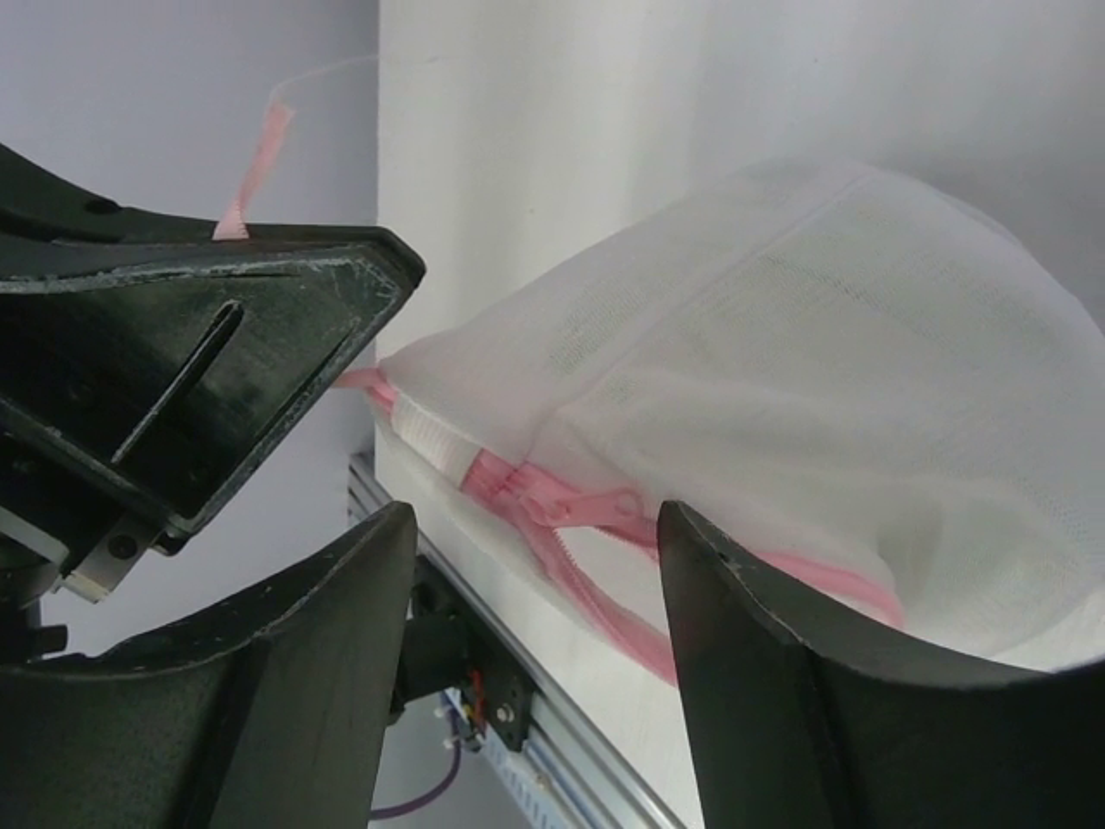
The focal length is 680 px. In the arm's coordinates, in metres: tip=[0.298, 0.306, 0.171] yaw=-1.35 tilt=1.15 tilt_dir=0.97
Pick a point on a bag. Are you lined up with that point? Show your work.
Bag: pixel (819, 354)
Spot straight below the gripper: (870, 454)
Error right in the image: about -0.022 m
Error up in the image: about 0.032 m
Image right, in the arm's axes = (cos(yaw), sin(yaw)) = (cos(-1.35), sin(-1.35)) = (0.219, -0.976)
Image up, in the arm's axes = (-sin(yaw), cos(yaw)) = (0.976, 0.219)
Move = error right * image right + error up * image up = -0.022 * (0.219, -0.976) + 0.032 * (0.976, 0.219) = (0.026, 0.028) m
Goal = tip + move = (0.298, 0.306) + (0.026, 0.028) = (0.324, 0.334) m
Distance to move = sqrt(0.026^2 + 0.028^2) = 0.038 m
Lined up (within 0.02 m)? 0.038 >= 0.02, so no
